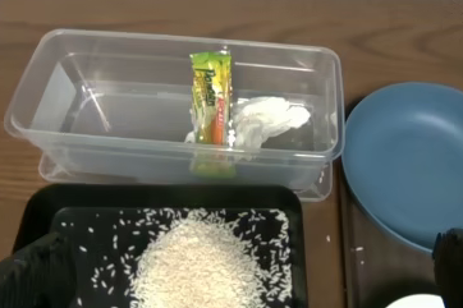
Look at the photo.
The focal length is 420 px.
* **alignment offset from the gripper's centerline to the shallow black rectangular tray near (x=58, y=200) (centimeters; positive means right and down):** (-20, 20)
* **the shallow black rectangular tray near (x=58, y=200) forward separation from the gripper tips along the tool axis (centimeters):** 27
